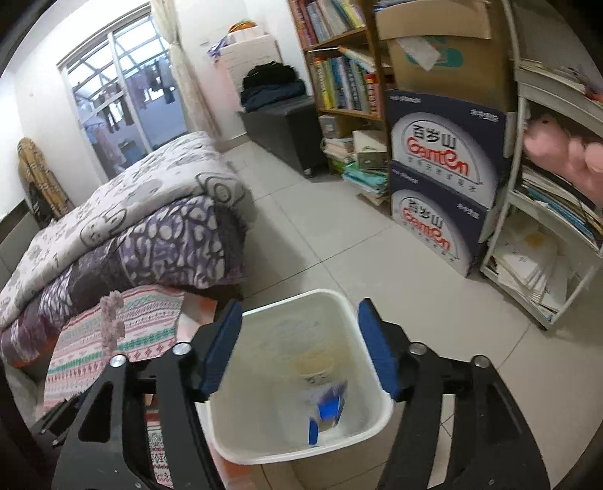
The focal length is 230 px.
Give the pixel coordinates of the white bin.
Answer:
(373, 411)

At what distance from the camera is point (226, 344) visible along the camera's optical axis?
94mm

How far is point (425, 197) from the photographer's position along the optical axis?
60.3 centimetres

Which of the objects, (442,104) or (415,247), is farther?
(415,247)

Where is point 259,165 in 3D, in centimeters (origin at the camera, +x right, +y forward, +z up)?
(-31.2, 160.4, 59.0)

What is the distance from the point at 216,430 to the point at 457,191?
27.09 inches

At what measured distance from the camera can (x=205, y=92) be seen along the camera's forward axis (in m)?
1.81

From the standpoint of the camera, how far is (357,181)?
2.848 ft

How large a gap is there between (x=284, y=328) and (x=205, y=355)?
0.31 m

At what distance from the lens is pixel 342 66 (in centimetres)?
70.7

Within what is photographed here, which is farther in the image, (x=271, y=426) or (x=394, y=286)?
(x=394, y=286)

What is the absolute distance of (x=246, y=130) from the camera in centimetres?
214.4

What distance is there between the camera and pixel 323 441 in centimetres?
35.8

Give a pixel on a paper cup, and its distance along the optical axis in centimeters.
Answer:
[315,368], 43.8 centimeters

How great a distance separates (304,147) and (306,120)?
0.15 m

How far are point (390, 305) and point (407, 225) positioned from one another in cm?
31.4

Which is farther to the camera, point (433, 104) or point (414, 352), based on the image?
point (433, 104)

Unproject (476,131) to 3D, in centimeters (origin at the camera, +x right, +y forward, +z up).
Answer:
(37.8, 34.9, 24.7)

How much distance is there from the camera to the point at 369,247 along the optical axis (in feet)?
2.51
